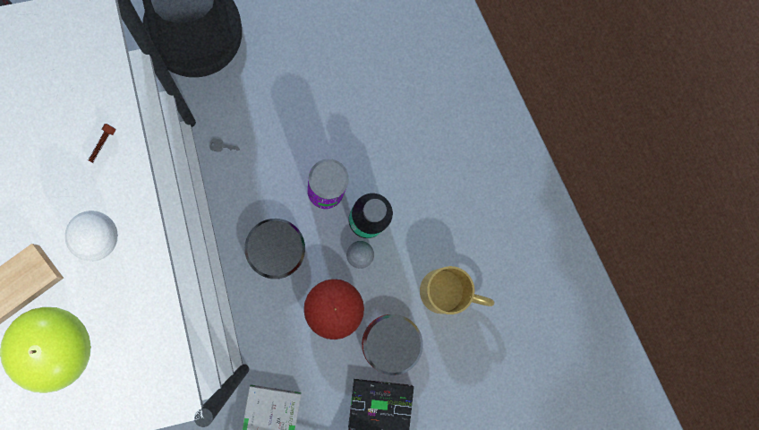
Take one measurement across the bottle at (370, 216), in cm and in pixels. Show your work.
Actual size ≈ 5.4 cm
Edges: (356, 201), (384, 230)
Size in the image = sqrt((384 - 356)^2 + (230 - 201)^2) = 40 px
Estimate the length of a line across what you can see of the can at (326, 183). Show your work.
Actual size ≈ 5.0 cm
Edges: (308, 177), (345, 190)
Size in the image = sqrt((345 - 308)^2 + (190 - 177)^2) = 39 px
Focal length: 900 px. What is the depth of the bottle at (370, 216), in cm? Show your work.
Depth = focal length * actual size / size in the image = 900 * 5.4 / 40 = 121.5 cm
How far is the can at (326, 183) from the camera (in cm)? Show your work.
Depth = focal length * actual size / size in the image = 900 * 5.0 / 39 = 115.4 cm
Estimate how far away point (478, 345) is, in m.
1.31
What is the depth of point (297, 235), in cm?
126.4
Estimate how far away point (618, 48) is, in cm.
228.5
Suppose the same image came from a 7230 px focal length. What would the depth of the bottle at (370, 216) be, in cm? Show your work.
Depth = focal length * actual size / size in the image = 7230 * 5.4 / 40 = 976.0 cm
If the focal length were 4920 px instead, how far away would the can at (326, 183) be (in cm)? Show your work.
Depth = focal length * actual size / size in the image = 4920 * 5.0 / 39 = 630.8 cm
